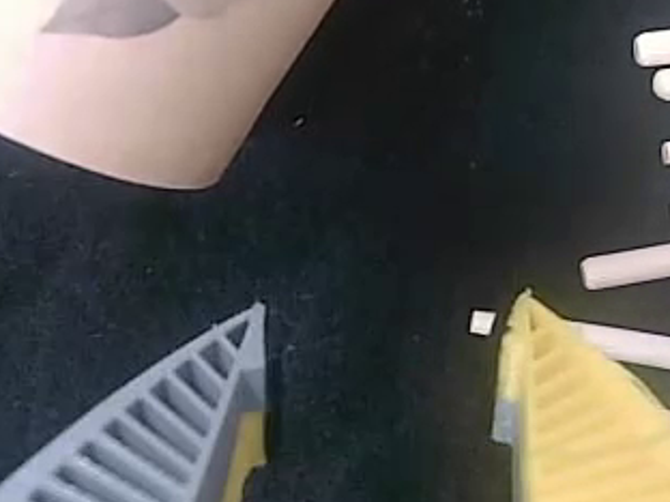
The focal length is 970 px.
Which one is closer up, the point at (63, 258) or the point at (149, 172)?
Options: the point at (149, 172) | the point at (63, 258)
the point at (149, 172)
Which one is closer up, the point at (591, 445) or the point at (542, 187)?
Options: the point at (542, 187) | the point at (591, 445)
the point at (591, 445)
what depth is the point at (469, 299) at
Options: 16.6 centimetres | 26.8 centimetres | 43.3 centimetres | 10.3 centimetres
16.6 centimetres
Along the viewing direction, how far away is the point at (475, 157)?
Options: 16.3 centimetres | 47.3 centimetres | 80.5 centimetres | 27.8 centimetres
16.3 centimetres
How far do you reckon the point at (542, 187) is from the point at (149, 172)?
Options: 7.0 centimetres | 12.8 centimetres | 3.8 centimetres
7.0 centimetres
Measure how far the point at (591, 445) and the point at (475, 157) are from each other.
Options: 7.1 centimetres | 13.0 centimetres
7.1 centimetres
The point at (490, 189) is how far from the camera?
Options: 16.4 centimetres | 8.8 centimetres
16.4 centimetres
